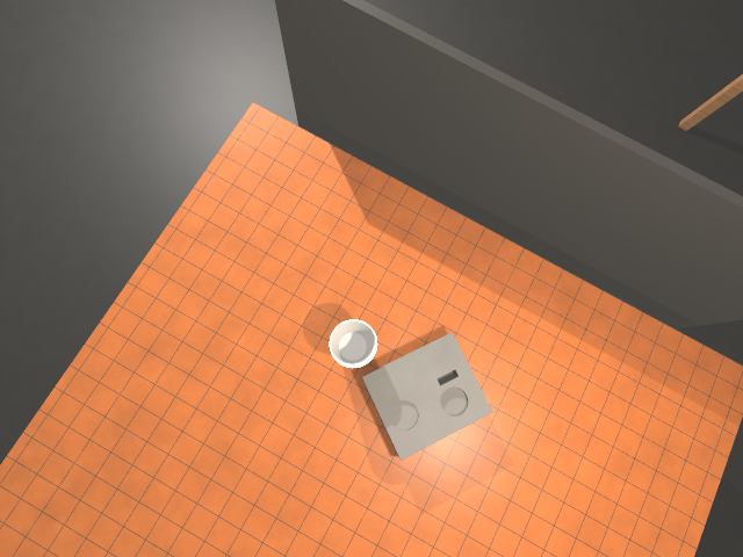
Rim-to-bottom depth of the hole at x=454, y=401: 1 centimeter
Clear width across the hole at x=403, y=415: 5 centimeters
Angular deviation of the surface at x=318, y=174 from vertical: 90°
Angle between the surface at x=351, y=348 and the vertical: 90°
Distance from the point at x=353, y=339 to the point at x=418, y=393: 17 centimeters
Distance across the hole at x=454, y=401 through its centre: 5 centimeters
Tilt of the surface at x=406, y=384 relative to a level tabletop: 0°
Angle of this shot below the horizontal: 78°
